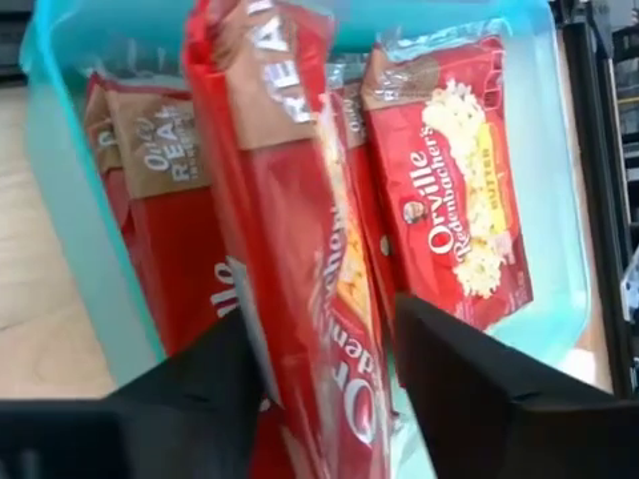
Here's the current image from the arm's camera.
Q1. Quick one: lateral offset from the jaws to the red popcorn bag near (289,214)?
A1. left 1.1 centimeters

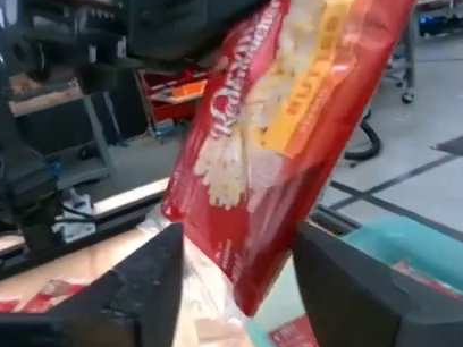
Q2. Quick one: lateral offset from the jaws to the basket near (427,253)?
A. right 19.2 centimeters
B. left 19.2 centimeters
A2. A

